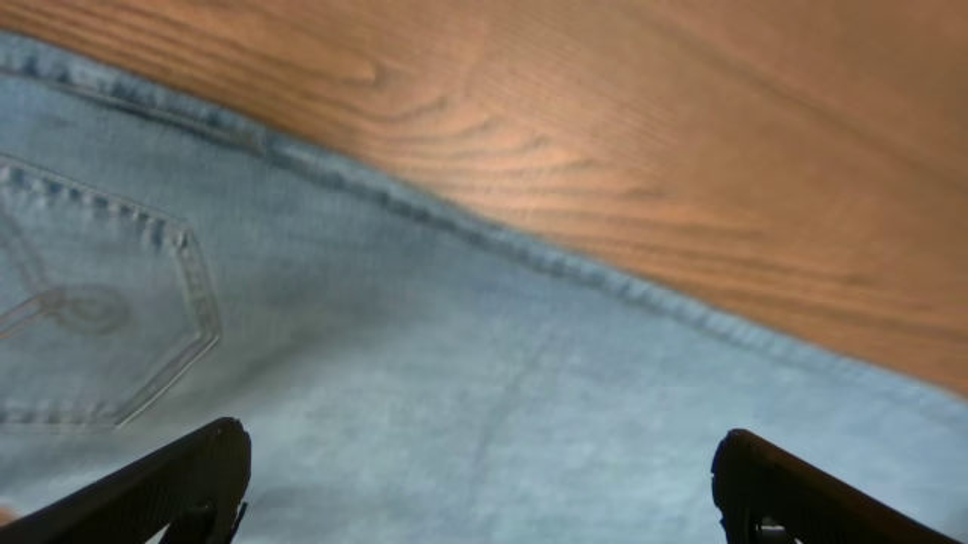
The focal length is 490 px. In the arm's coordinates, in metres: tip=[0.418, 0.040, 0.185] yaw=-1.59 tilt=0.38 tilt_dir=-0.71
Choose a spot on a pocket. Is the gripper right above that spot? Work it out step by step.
Pocket: at (109, 316)
Where the gripper would land: (401, 276)
Offset right in the picture: about -0.150 m
Offset up in the picture: about -0.016 m
Picture right, in the arm's axes = (cos(yaw), sin(yaw)) = (cos(-1.59), sin(-1.59)) = (-0.019, -1.000)
Picture up, in the arm's axes = (-sin(yaw), cos(yaw)) = (1.000, -0.019)
Move = offset right * picture right + offset up * picture up = -0.150 * (-0.019, -1.000) + (-0.016) * (1.000, -0.019) = (-0.013, 0.150) m
Target = tip + move = (0.418, 0.040) + (-0.013, 0.150) = (0.405, 0.190) m
Distance to move = sqrt((-0.013)^2 + 0.150^2) = 0.151 m
Lined up (within 0.02 m)? 0.151 >= 0.02, so no
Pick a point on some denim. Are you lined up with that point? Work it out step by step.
Denim: at (486, 393)
Where the gripper would land: (401, 276)
Offset right in the picture: about 0.049 m
Offset up in the picture: about -0.076 m
Picture right, in the arm's axes = (cos(yaw), sin(yaw)) = (cos(-1.59), sin(-1.59)) = (-0.019, -1.000)
Picture up, in the arm's axes = (-sin(yaw), cos(yaw)) = (1.000, -0.019)
Move = offset right * picture right + offset up * picture up = 0.049 * (-0.019, -1.000) + (-0.076) * (1.000, -0.019) = (-0.077, -0.048) m
Target = tip + move = (0.418, 0.040) + (-0.077, -0.048) = (0.341, -0.008) m
Distance to move = sqrt((-0.077)^2 + (-0.048)^2) = 0.091 m
Lined up (within 0.02 m)? 0.091 >= 0.02, so no
